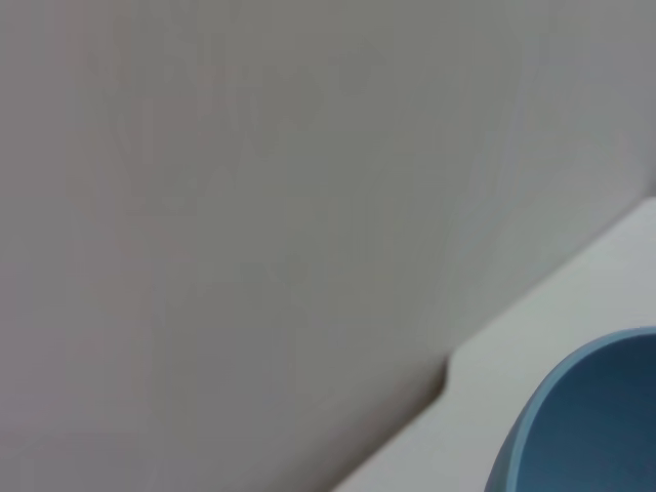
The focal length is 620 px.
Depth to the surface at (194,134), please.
25.7 cm.

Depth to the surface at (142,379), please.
28.1 cm.

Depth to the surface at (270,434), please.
35.9 cm.

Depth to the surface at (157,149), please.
24.7 cm.

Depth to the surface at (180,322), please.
28.5 cm.

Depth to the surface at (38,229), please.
22.5 cm.

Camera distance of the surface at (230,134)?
It's roughly 26.9 cm from the lens.

